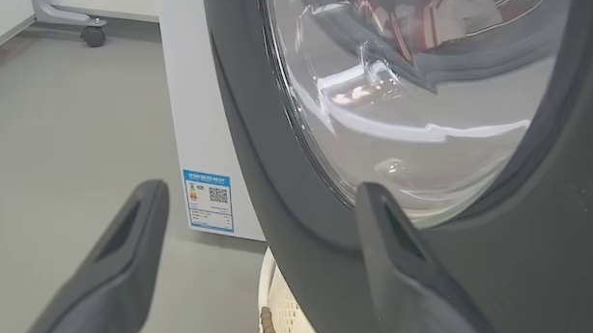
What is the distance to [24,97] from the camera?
98.2 centimetres

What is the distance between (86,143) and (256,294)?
0.475 m

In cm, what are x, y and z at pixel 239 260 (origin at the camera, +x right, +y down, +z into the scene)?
(-8.1, 13.3, 65.8)

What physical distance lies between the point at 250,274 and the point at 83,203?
30.9 cm

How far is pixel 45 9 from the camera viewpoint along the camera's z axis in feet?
3.782

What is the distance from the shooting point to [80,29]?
1185mm

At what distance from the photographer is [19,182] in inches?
30.11

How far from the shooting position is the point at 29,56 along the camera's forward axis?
1.145 metres

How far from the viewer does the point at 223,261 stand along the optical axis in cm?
65.6

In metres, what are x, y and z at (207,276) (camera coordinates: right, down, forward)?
(-0.121, 0.151, 0.633)

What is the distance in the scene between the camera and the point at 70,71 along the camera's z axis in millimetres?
1086

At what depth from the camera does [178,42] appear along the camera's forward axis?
486mm

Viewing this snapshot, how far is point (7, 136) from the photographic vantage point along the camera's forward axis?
2.837 ft

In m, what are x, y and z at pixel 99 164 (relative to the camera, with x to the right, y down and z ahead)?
(-0.349, -0.001, 0.813)
